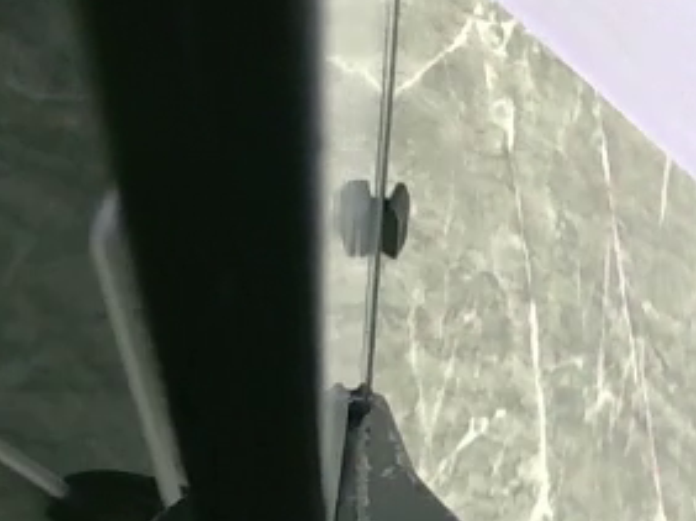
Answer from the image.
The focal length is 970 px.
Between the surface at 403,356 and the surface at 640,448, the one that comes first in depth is the surface at 403,356.
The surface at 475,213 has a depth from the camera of 0.45 meters.
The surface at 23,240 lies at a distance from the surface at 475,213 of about 0.23 meters.
